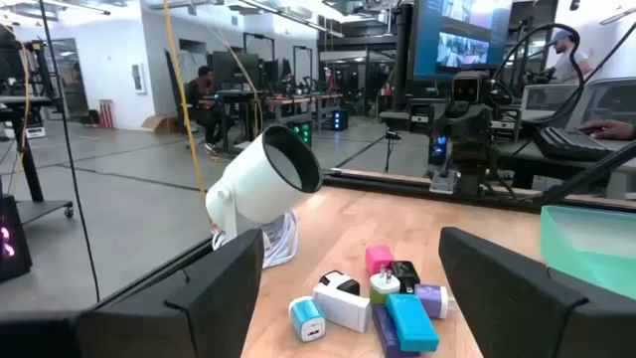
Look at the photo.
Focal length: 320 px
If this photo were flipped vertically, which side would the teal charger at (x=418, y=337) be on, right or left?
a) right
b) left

a

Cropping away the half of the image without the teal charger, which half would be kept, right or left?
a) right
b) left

a

